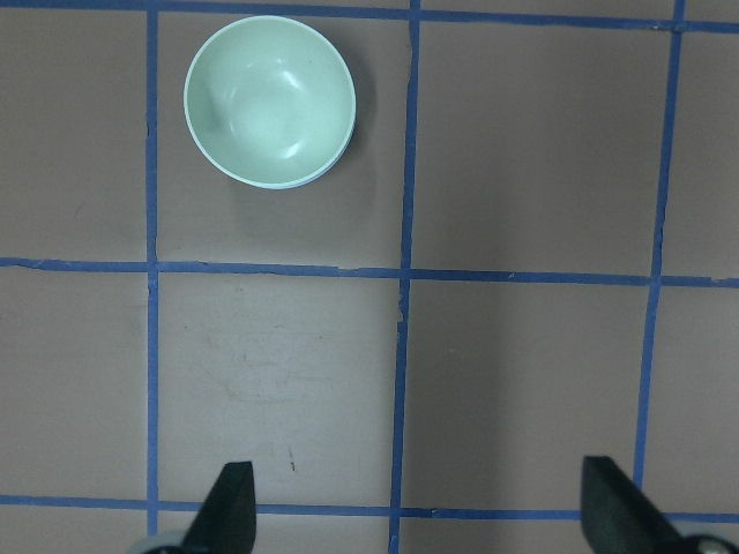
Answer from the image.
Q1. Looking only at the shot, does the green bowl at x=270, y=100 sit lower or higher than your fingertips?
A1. higher

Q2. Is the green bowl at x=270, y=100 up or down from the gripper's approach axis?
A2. up

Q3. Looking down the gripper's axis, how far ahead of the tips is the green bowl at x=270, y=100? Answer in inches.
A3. 13.8 in

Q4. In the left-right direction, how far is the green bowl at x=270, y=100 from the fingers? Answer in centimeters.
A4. 10.8 cm left

